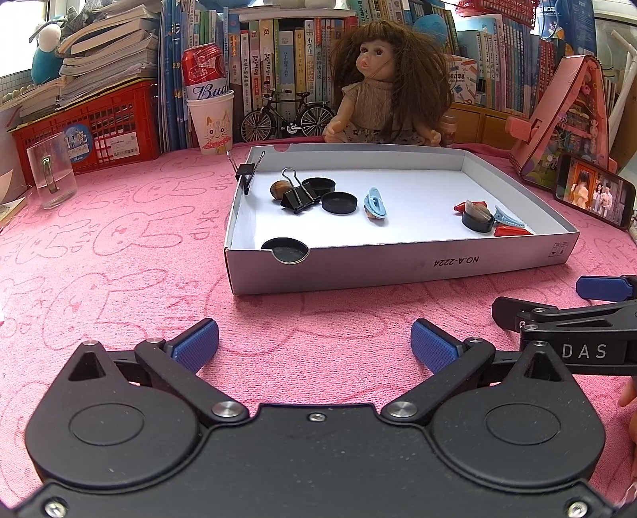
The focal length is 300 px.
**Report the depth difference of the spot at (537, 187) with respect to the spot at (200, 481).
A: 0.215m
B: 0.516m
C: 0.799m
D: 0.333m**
D

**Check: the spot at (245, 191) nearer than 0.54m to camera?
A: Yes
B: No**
A

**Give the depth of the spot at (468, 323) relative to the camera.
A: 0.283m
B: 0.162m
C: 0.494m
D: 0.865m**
B

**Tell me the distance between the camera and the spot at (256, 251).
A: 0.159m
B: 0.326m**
A

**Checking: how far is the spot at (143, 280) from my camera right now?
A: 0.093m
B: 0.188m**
B

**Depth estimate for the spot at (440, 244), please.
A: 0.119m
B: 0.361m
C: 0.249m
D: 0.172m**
D

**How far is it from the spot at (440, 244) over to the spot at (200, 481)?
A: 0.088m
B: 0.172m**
B

